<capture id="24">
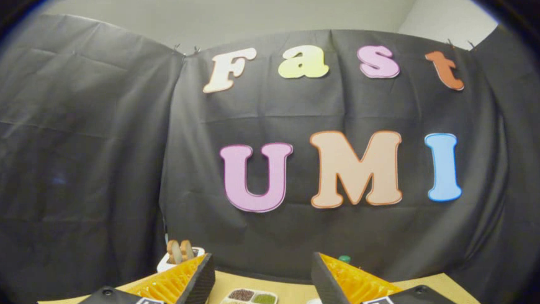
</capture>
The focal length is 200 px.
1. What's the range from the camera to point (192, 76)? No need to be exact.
1.10 m
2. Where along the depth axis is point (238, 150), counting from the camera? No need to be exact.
0.87 m
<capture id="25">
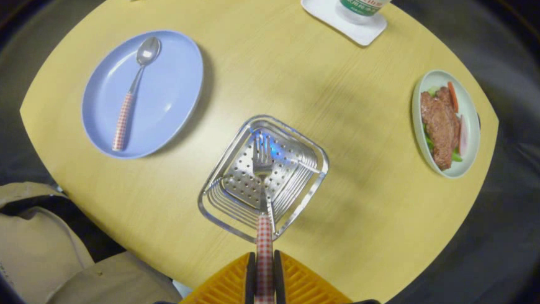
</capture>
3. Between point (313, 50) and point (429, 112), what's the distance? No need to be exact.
0.20 m
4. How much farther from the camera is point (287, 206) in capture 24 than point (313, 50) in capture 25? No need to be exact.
0.49 m
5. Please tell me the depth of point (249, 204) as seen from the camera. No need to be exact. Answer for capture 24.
0.79 m
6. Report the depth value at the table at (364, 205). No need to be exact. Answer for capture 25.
0.27 m
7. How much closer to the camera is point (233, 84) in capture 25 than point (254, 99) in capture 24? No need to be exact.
0.66 m
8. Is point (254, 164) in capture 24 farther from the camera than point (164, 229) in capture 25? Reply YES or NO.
YES
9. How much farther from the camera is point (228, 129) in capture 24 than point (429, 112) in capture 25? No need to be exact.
0.69 m
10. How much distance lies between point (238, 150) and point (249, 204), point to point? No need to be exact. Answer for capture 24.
0.26 m
